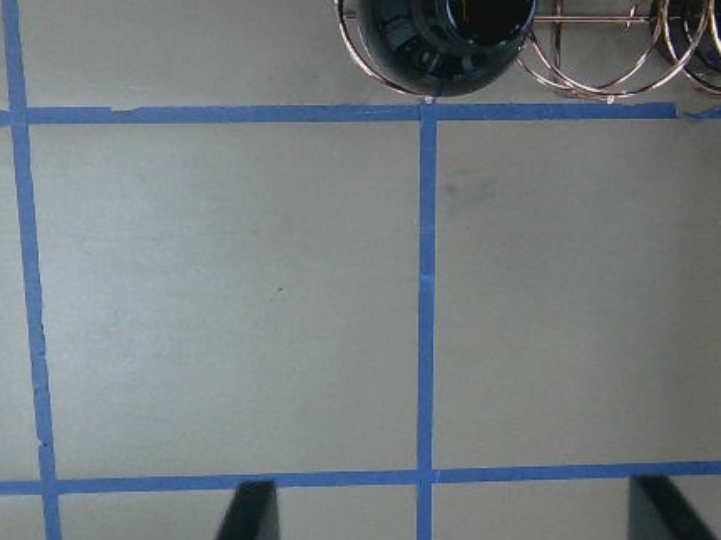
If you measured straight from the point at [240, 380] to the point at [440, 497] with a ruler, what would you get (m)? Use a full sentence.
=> The estimated distance from the point at [440, 497] to the point at [240, 380] is 0.155 meters.
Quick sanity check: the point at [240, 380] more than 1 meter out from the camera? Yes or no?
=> No.
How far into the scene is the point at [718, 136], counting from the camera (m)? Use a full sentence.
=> The camera depth at the point at [718, 136] is 0.465 meters.
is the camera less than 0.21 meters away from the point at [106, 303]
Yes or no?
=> No.
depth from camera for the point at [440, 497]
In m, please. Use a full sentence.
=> In camera coordinates, the point at [440, 497] has a depth of 0.523 meters.
